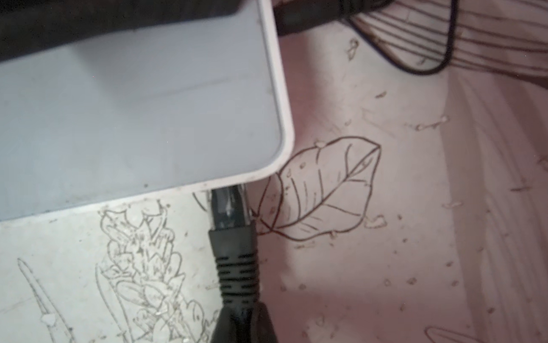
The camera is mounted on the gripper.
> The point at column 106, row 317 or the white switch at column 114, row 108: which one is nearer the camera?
the white switch at column 114, row 108
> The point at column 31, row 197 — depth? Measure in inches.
about 3.0 inches
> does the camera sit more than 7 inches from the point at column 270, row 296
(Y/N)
N
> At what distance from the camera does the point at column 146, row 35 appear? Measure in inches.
about 2.8 inches
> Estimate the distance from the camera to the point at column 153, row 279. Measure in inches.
about 3.9 inches
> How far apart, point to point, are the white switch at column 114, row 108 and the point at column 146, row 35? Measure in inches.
about 0.8 inches
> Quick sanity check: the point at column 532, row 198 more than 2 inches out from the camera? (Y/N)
Y
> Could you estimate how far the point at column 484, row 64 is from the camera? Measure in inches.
about 3.7 inches
